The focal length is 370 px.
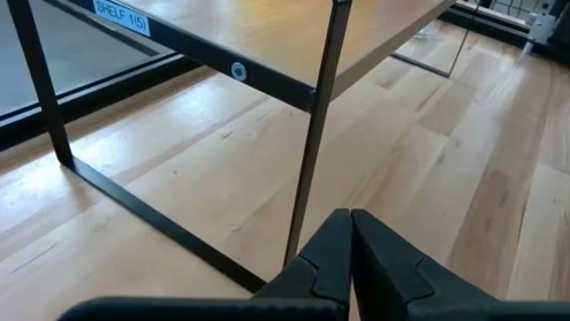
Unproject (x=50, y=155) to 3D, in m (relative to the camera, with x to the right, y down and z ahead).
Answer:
(-0.180, -0.004, 0.303)

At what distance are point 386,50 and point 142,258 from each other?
19.1cm

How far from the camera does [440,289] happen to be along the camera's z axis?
0.059 m

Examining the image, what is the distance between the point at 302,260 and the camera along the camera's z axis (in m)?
0.072

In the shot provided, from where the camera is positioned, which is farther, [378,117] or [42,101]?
[378,117]

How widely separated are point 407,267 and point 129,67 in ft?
1.305

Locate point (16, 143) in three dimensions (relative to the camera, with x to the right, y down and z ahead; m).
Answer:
(-0.208, -0.013, 0.309)

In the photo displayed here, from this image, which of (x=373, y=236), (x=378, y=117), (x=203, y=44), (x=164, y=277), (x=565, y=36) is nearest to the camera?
(x=373, y=236)

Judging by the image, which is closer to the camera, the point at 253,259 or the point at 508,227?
the point at 253,259

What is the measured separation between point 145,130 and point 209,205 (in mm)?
106

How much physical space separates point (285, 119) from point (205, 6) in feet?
0.657

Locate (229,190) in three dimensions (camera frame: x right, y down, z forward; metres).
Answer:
(-0.042, 0.023, 0.292)

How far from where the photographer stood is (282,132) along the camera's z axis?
355mm

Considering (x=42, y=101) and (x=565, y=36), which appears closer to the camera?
(x=42, y=101)

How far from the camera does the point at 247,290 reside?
0.229 meters

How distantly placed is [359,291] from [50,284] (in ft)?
0.686

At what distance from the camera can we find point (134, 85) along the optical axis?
0.385 metres

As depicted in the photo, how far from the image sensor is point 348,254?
0.074m

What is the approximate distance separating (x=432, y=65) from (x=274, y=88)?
43.9cm

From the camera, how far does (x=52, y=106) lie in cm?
25.6

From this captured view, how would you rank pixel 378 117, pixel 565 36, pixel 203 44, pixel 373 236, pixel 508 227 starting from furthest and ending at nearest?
pixel 565 36
pixel 378 117
pixel 508 227
pixel 203 44
pixel 373 236

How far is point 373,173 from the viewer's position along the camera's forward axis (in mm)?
323

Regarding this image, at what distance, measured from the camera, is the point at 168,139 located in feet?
1.087
